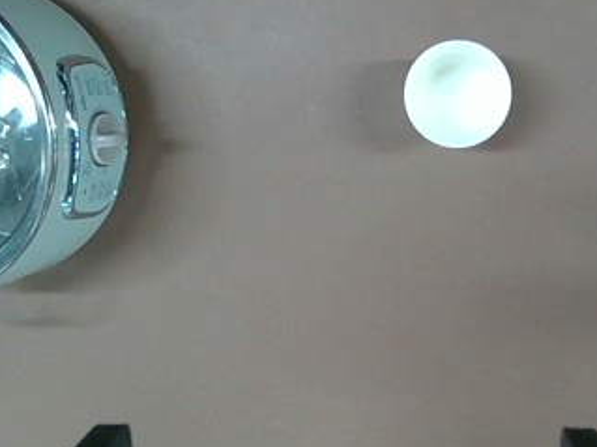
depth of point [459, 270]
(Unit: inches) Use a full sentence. The depth of point [459, 270] is 24.1 inches.
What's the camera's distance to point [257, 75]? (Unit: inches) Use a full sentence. Looking through the camera, point [257, 75] is about 24.3 inches away.
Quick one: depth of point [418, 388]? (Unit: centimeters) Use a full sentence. The distance from the camera to point [418, 388] is 63.6 centimeters.
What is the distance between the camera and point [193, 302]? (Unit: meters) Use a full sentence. Point [193, 302] is at a depth of 0.662 meters.
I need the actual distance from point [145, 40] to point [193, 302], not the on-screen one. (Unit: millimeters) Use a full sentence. The estimated distance from point [193, 302] to point [145, 40] is 230 millimeters.
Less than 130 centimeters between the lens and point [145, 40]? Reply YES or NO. YES
